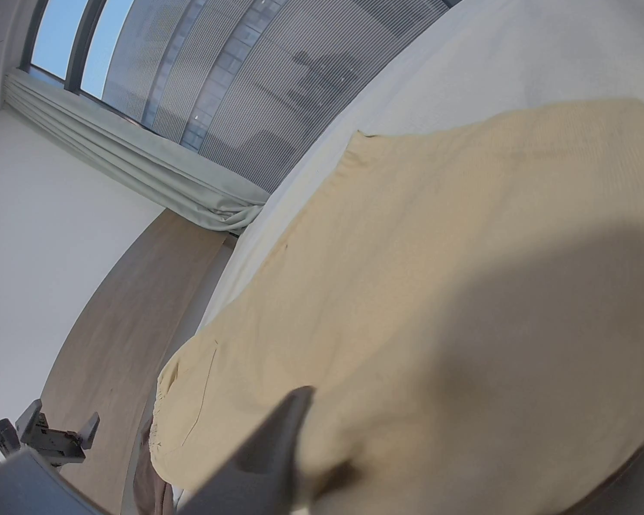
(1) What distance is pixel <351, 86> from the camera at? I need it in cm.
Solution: Close to 88.0 cm.
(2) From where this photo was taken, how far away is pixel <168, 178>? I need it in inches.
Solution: About 39.2 in.
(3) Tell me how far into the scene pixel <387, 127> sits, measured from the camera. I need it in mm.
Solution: Looks like 200 mm.
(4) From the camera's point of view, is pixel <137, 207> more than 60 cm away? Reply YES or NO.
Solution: YES
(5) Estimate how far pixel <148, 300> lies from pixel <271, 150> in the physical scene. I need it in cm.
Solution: About 91.3 cm, straight-line.
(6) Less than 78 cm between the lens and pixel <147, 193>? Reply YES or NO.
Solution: NO
